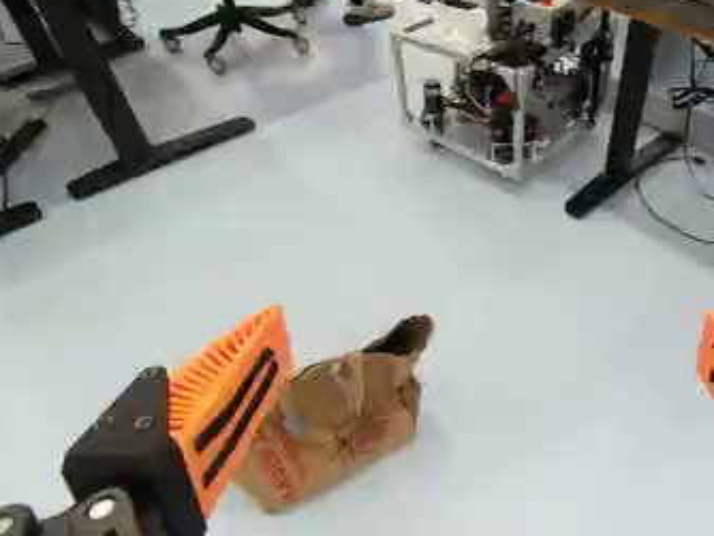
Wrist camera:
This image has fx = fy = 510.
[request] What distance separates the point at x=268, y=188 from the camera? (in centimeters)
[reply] 172.8cm
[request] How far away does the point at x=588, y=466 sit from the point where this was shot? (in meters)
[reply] 0.940m
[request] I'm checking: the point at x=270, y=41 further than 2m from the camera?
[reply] yes
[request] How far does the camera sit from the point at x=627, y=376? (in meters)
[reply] 1.030m
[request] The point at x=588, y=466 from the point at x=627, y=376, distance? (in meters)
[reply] 0.218m
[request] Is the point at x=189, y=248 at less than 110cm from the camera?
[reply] no
